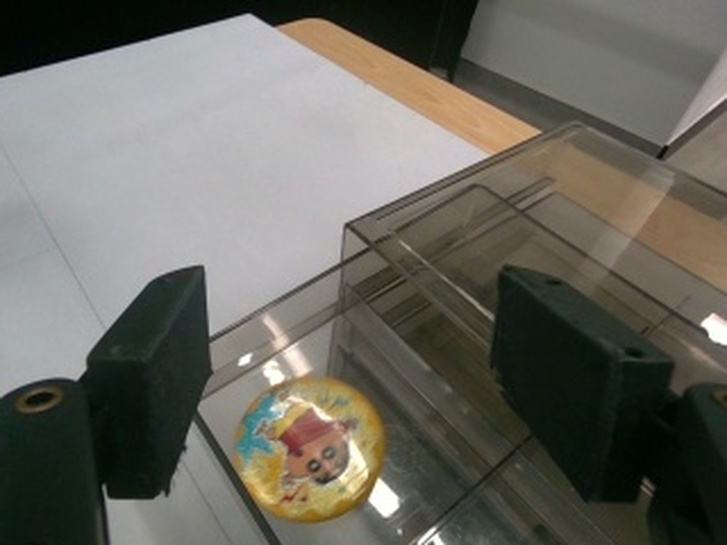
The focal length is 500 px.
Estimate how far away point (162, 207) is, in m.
0.33
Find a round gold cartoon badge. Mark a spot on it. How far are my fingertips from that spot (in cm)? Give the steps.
Where the fingertips would meet: pixel (344, 300), depth ≈ 11.2 cm
Round gold cartoon badge: pixel (307, 459), depth ≈ 13.9 cm
Ahead = object depth − fingertip depth = 13.9 − 11.2 = 2.7 cm
Right of the fingertips ≈ -0.8 cm
Down from the fingertips ≈ 4.6 cm
Straight-line distance = √(ahead² + right² + down²) = √(2.7² + (-0.8)² + 4.6²) = 5.4 cm
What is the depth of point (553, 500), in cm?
14.0
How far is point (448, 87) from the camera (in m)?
0.48
